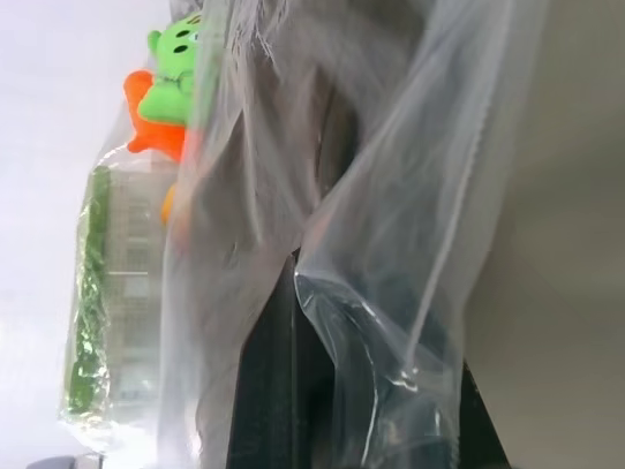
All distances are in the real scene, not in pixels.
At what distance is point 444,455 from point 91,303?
11.64 inches

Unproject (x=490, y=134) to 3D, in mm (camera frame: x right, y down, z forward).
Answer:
(54, -30, 139)

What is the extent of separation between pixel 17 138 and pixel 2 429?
0.350m

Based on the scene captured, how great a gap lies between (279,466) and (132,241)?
1.016 ft

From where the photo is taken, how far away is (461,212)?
0.134 meters

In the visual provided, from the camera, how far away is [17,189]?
548 mm

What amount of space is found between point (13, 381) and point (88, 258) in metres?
0.290

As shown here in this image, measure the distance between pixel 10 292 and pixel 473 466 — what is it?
59.4cm

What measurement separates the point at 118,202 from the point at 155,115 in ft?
0.404

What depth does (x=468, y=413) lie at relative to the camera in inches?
2.88

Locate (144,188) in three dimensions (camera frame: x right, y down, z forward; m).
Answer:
(-0.136, -0.037, 0.362)

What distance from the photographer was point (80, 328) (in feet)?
0.988

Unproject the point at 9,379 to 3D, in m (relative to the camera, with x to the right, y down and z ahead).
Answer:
(-0.344, 0.166, 0.499)

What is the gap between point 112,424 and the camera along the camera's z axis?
0.294 metres

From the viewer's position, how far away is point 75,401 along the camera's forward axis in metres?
0.286

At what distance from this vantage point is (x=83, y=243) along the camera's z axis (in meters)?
0.332

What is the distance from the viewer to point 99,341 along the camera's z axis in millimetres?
300

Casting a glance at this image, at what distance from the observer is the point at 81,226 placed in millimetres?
342
